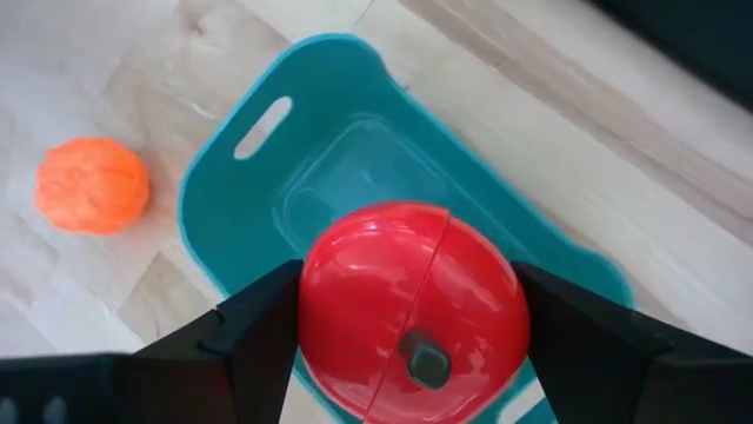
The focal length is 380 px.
Input: Sorting objects by depth in ascending order, with depth measured from the camera, which comes last, the tupperware near (318, 153) or the red roundish fruit near (412, 309)?
Output: The tupperware
Input: Would an arrow drawn from the gripper pointing away from the tupperware near (318, 153) aim to the left or right?
Output: Right
